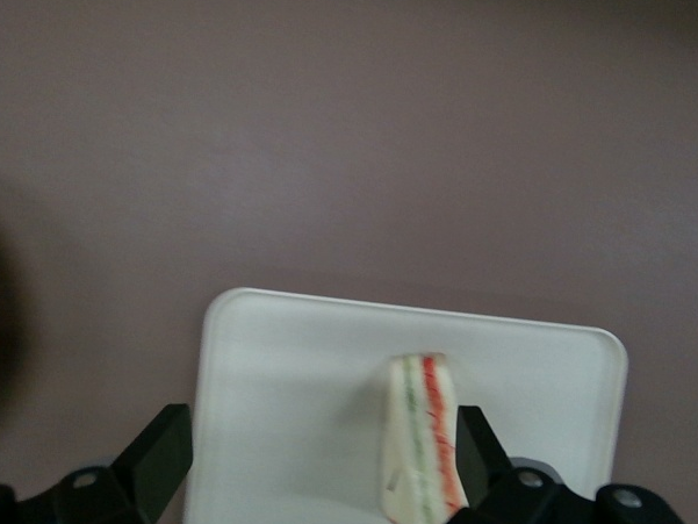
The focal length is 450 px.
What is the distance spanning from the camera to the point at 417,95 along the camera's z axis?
15.62 inches

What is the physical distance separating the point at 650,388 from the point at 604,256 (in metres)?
0.137

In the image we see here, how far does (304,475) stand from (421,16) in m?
0.418

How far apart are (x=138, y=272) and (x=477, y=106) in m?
0.329

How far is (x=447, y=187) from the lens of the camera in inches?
15.79

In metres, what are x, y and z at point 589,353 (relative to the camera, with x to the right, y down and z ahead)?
(0.225, 0.086, 0.413)

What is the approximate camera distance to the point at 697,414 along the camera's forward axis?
0.423 metres

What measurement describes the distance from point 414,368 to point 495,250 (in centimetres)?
13.0

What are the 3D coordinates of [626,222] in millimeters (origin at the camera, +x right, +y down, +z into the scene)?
(259, -37, 412)

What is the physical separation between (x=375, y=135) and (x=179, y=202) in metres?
0.178

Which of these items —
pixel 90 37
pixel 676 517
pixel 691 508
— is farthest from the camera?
pixel 691 508

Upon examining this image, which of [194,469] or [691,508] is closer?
[194,469]

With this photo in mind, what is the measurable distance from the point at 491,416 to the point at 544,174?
227 mm

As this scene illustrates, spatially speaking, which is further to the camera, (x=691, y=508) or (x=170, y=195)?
(x=691, y=508)

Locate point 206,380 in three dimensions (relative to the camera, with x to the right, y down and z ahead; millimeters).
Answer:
(-123, 102, 389)

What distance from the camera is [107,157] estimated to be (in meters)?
0.382

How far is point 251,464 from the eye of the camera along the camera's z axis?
0.395 m

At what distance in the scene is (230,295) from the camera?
38.8 centimetres

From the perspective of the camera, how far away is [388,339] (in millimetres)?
400

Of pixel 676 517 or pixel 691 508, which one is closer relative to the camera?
pixel 676 517

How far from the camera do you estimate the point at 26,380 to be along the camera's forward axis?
1.257ft

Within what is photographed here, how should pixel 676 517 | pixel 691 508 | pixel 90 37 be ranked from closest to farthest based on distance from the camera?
1. pixel 676 517
2. pixel 90 37
3. pixel 691 508

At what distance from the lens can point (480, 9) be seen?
0.398 m
